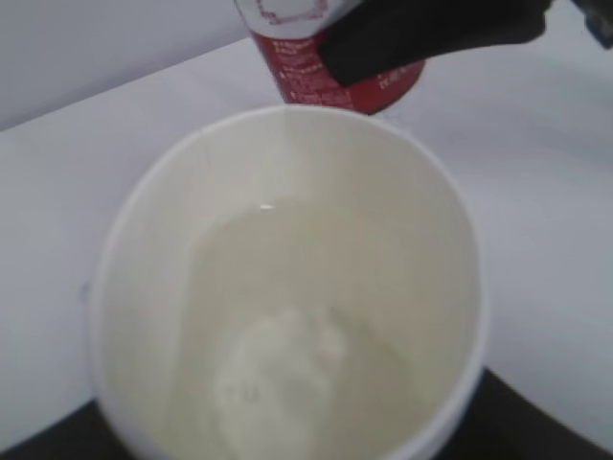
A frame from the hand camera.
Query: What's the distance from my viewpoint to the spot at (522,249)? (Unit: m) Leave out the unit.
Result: 0.277
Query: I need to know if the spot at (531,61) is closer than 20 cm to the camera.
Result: No
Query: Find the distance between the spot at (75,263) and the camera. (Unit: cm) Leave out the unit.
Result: 27.1
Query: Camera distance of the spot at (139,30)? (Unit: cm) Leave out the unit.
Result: 40.7
